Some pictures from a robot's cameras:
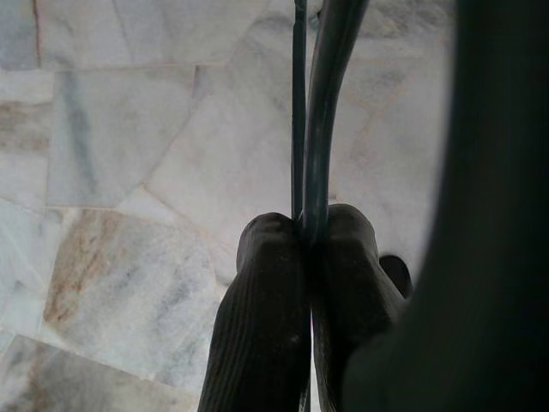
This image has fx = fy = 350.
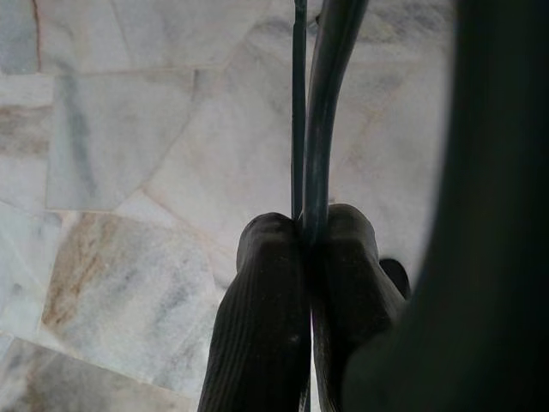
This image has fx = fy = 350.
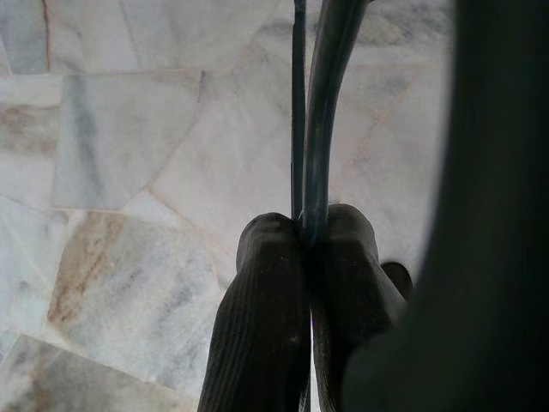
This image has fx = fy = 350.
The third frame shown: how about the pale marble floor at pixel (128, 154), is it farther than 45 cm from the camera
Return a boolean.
true
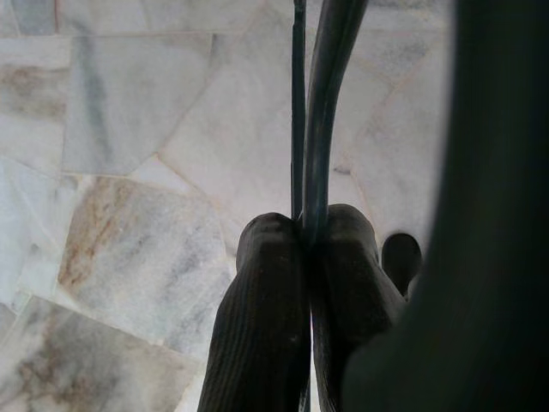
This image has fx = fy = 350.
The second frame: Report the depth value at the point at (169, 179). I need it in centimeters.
74.0 cm
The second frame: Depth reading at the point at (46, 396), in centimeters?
76.9 cm
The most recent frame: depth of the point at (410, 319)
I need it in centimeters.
6.6 cm
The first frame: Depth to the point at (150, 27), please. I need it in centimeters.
77.6 cm
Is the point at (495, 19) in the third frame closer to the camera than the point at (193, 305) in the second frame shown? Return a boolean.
true
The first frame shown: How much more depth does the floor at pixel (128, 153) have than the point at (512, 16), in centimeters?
68.2 cm
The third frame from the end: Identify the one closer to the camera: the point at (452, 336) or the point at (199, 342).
the point at (452, 336)
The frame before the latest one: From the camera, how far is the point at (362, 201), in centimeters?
66.0 cm
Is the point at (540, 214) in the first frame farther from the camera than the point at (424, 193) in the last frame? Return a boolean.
false
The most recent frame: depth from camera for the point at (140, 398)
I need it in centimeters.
75.0 cm
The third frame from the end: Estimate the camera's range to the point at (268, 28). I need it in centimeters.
71.9 cm
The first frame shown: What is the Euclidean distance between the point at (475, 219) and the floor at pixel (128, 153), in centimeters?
78.4 cm
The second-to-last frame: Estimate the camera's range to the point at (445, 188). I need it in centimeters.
8.2 cm
